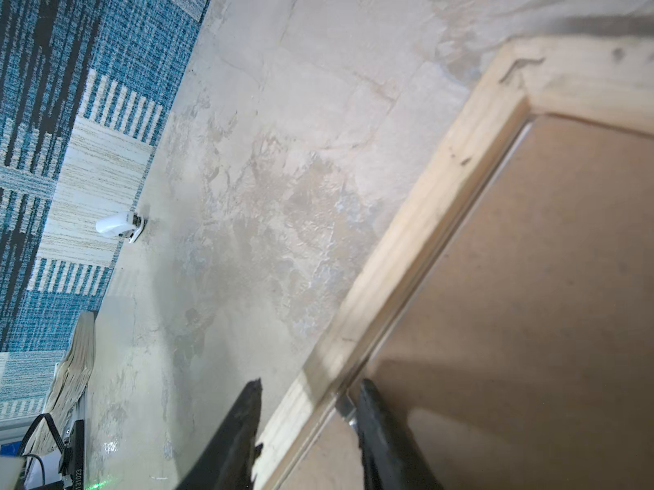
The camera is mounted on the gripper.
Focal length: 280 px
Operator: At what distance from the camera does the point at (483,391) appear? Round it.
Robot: I'd say 0.08 metres.
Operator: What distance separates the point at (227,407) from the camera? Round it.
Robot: It's about 0.17 metres away.
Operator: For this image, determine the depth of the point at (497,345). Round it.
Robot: I'd estimate 0.08 metres.
